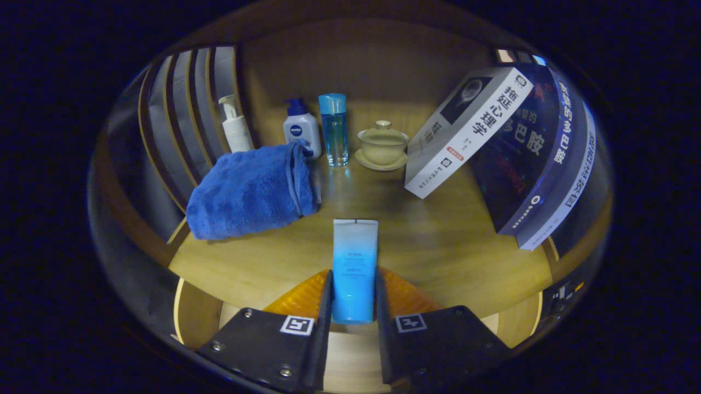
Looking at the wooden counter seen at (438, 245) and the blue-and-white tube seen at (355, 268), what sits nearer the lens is the blue-and-white tube.
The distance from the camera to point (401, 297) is 0.090 metres.
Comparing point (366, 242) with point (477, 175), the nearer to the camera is point (366, 242).
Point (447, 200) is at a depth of 0.228 metres.
